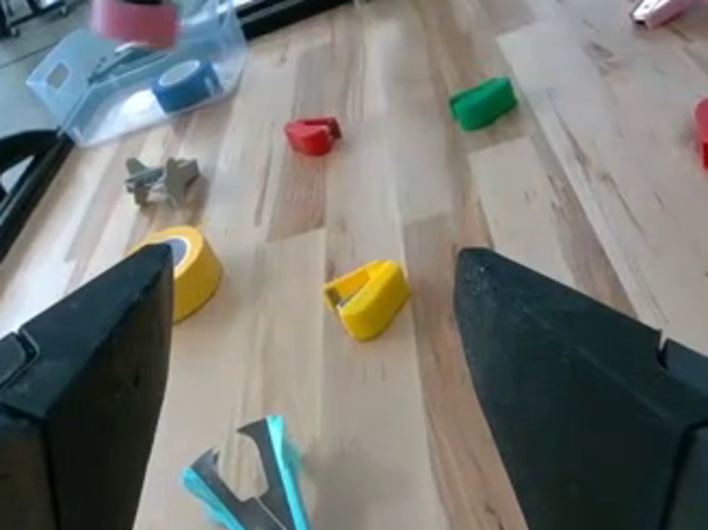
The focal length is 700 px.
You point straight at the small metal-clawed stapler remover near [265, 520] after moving 0.01m left and 0.15m down.
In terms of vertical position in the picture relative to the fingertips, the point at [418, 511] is further down.
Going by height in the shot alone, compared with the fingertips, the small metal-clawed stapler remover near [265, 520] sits lower.
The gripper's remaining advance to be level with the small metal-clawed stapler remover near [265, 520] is 0.10m.
